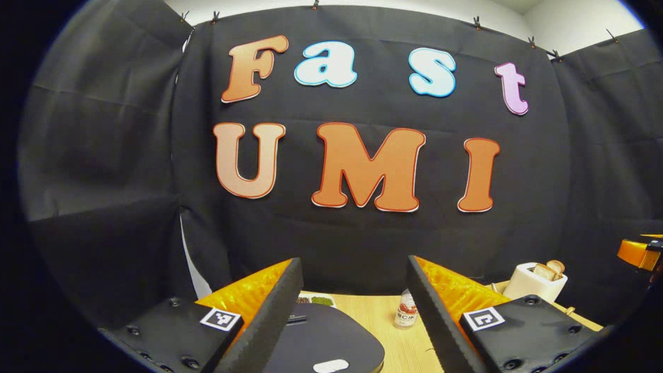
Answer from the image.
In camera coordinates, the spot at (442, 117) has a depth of 66.1 cm.
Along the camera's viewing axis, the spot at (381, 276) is 75.1 cm out.
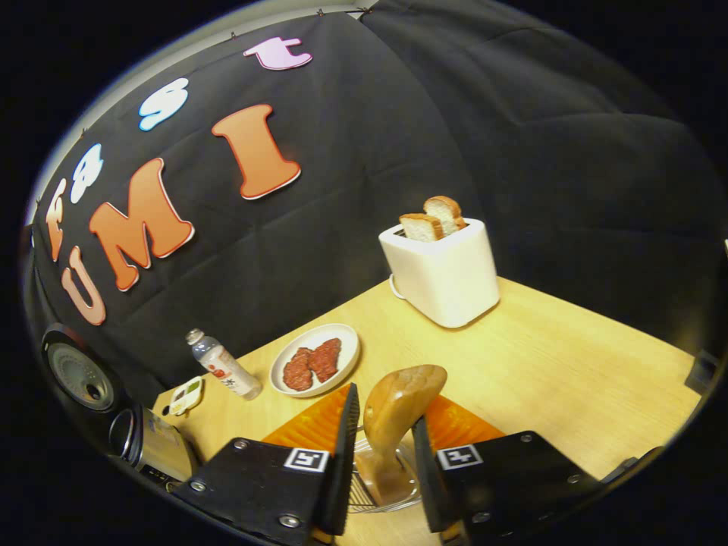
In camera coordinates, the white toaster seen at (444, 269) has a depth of 29.7 cm.
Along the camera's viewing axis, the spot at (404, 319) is 43.2 cm out.
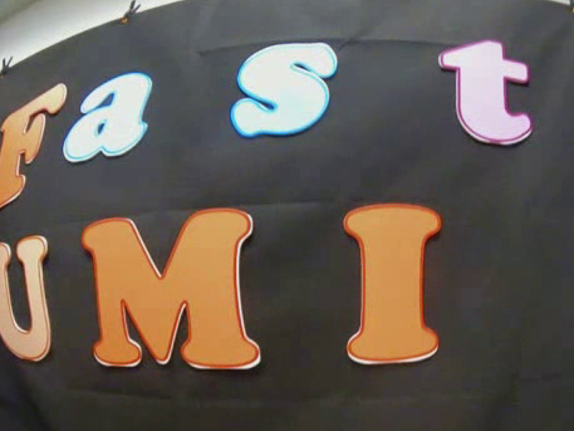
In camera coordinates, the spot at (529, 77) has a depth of 68.6 cm.
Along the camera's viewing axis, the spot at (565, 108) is 66.0 cm out.
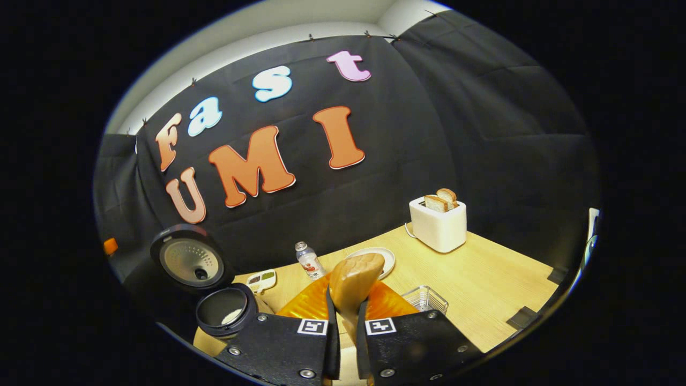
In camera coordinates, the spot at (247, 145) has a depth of 60.0 cm.
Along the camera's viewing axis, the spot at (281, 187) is 67.2 cm out.
